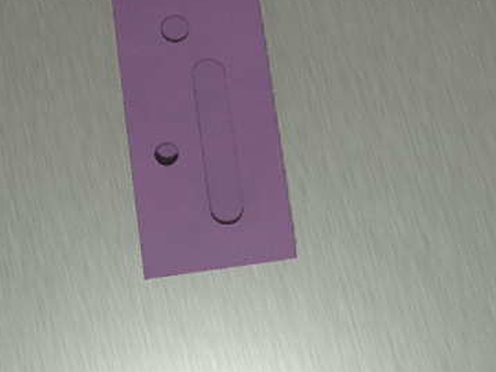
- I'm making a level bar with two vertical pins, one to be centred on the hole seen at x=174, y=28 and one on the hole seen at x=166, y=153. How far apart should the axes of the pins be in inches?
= 2.6
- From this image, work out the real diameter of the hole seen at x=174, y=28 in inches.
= 0.6
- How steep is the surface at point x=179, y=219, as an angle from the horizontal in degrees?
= 0
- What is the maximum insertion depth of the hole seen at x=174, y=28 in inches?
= 0.2
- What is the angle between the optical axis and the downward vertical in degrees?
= 7
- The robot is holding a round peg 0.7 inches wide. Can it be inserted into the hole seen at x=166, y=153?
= nope
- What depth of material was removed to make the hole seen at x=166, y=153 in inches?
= 0.4
